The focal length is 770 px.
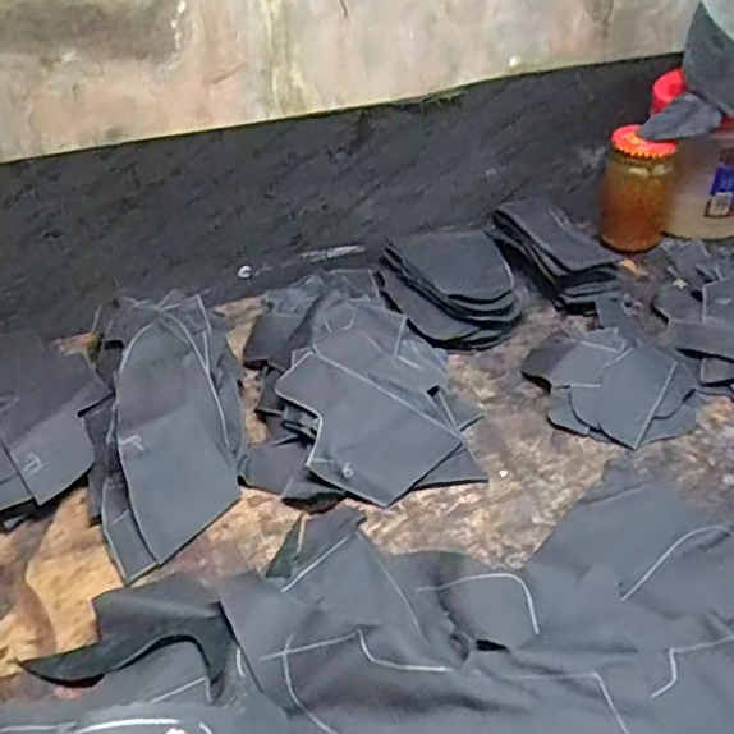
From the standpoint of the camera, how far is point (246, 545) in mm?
506

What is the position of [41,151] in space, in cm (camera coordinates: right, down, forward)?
(-28.7, -19.0, 67.8)

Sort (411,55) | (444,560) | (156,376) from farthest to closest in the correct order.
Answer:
(411,55)
(156,376)
(444,560)

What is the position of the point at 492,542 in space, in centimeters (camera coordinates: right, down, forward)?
(8.1, 11.3, 49.4)

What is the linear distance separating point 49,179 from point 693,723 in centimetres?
65.3

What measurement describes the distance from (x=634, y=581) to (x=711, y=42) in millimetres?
572

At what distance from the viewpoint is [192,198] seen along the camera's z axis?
744 millimetres

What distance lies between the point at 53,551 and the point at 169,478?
88mm

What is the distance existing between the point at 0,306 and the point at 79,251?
0.305ft

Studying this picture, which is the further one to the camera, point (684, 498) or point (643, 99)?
point (643, 99)

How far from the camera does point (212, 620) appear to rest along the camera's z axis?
17.62 inches

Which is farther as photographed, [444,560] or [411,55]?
[411,55]

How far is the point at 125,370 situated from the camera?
56.7 centimetres

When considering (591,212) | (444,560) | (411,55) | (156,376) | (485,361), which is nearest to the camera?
(444,560)

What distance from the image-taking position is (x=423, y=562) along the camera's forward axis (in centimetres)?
48.1

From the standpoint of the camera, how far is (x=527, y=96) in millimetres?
769

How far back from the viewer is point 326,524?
51.2 cm

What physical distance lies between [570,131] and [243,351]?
0.413m

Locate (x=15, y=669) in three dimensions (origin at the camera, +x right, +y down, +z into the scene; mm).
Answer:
(-201, 174, 440)

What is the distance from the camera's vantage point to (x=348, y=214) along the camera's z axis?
0.789m

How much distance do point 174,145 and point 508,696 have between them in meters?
0.548

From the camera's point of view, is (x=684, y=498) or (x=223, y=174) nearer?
(x=684, y=498)

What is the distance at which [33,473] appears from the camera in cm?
53.5
